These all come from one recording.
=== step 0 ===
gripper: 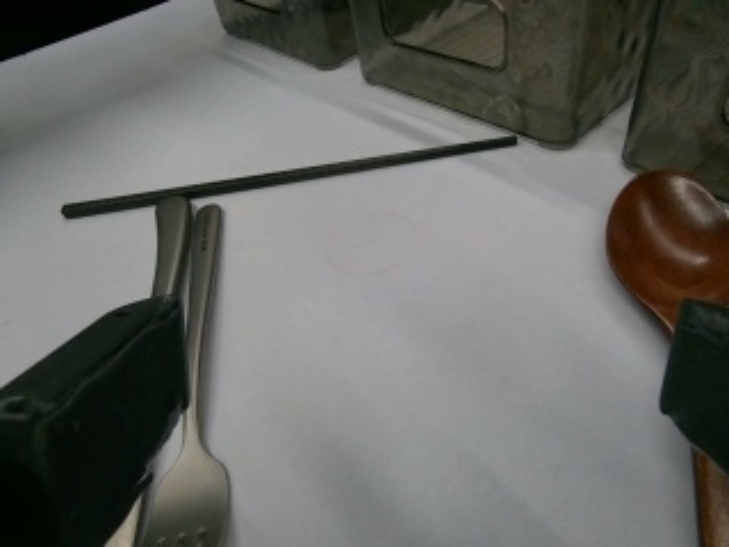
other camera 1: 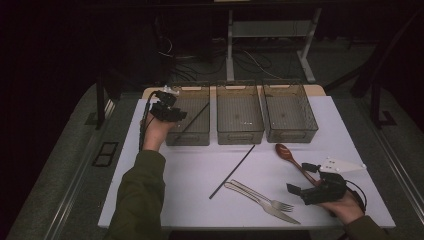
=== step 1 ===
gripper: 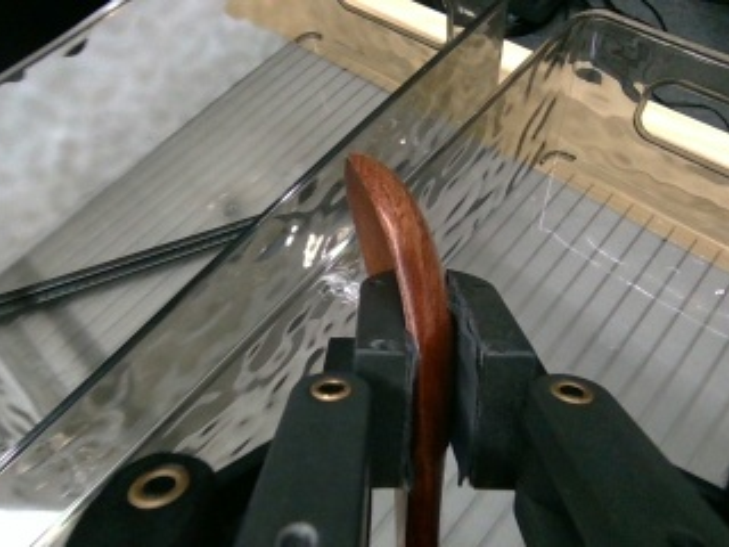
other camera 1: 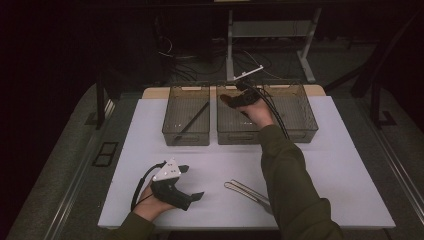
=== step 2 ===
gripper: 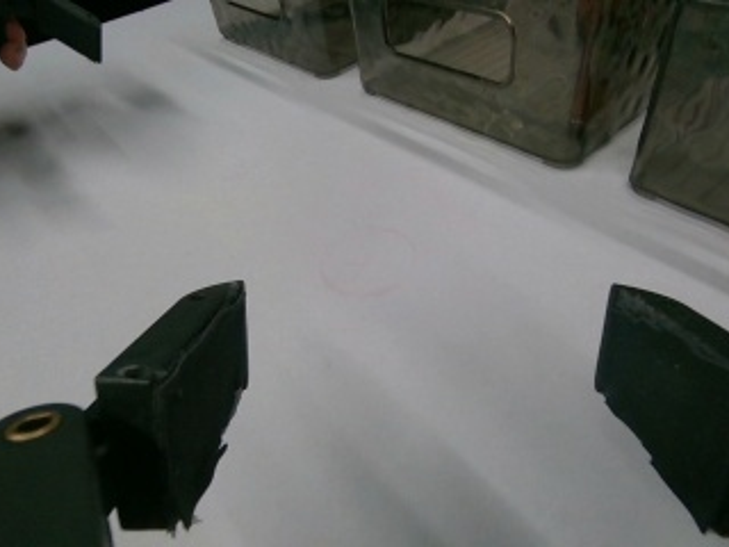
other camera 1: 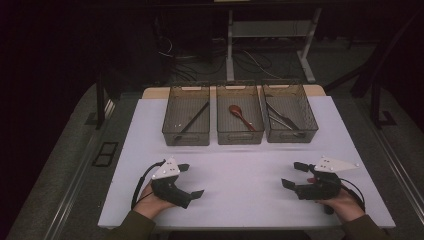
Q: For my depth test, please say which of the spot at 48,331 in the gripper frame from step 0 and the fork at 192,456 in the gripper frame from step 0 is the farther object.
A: It's the spot at 48,331 in the gripper frame from step 0.
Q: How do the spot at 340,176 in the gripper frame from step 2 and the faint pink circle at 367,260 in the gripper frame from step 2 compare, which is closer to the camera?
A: The faint pink circle at 367,260 in the gripper frame from step 2 is closer.
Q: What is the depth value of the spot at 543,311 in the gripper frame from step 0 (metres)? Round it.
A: Looks like 0.17 m.
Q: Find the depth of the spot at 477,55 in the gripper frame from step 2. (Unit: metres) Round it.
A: Approximately 0.31 m.
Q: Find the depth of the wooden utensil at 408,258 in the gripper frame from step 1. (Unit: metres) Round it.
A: I'd say 0.09 m.
